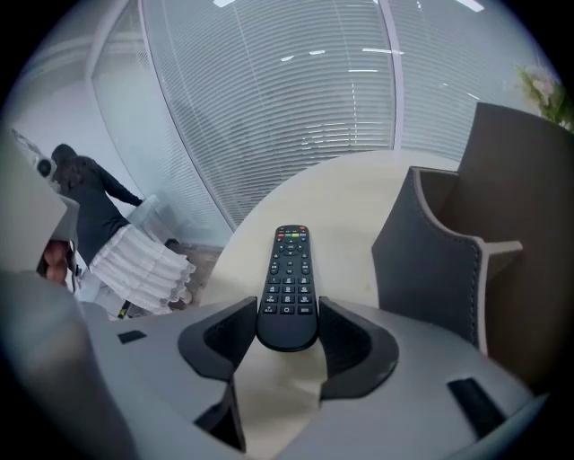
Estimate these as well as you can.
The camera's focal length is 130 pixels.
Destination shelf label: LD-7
Operator: From where this photo was taken, how far away is pixel column 276, row 185? Give it in cm.
Robot: 72.7 cm
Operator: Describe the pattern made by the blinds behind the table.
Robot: Thin horizontal stripes
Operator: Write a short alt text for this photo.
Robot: A gripper reaches toward a black remote control on a pale table in a room with glass partitions and blinds.
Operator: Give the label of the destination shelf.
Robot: The destination shelf is labelled LD-7.
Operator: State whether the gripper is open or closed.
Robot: The gripper is partly open, with a gap between its two jaws.
Operator: Which one's nearer, the remote seen at column 289, row 269 or pixel column 180, row 233?
Robot: the remote seen at column 289, row 269
